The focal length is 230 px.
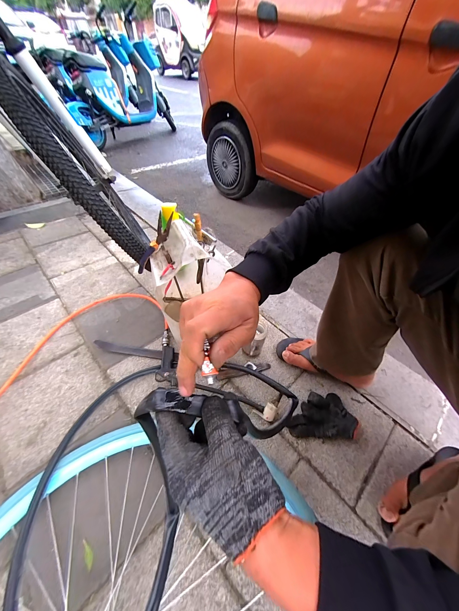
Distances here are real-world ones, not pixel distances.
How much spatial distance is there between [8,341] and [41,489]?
46.2 centimetres

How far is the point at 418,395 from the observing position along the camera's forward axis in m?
0.649

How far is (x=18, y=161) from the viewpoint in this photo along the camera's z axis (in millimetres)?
1554

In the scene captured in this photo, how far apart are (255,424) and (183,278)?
47.6 cm

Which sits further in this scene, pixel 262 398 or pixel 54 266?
pixel 54 266

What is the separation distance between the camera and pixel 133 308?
0.790 metres

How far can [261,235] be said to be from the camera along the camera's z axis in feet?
4.759

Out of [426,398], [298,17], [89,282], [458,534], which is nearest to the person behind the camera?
[458,534]

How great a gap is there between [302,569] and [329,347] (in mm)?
432

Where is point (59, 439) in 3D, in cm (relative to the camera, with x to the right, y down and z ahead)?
(-39.6, 31.2, 52.5)

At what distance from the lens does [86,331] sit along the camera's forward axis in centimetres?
72.0

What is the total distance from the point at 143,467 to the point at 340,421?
1.563 ft

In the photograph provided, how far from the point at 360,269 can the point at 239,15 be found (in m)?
1.606

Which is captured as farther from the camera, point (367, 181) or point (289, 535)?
point (367, 181)

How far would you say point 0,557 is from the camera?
0.409 meters

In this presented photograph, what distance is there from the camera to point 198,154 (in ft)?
7.578

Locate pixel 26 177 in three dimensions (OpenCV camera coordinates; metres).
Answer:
(-1.209, -0.761, 1.341)

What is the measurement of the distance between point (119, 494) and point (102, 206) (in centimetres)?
60.8

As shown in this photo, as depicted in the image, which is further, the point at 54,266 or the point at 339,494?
the point at 54,266

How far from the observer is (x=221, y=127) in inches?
60.36

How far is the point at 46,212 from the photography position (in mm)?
1120

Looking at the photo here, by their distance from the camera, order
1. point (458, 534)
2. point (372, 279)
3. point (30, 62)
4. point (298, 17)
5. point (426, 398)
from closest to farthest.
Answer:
point (458, 534) → point (372, 279) → point (30, 62) → point (426, 398) → point (298, 17)

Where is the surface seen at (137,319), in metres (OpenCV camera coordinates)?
(-0.309, 0.047, 0.756)
